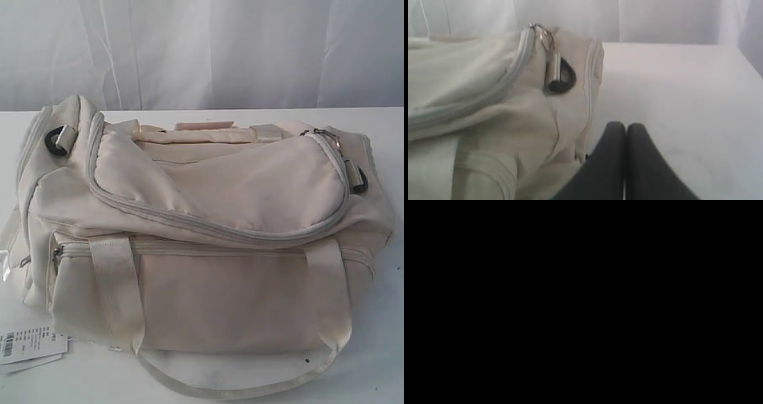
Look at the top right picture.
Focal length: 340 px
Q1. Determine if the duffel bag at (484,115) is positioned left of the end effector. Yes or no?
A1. yes

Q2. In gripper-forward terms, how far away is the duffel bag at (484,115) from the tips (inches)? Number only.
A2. 5.0

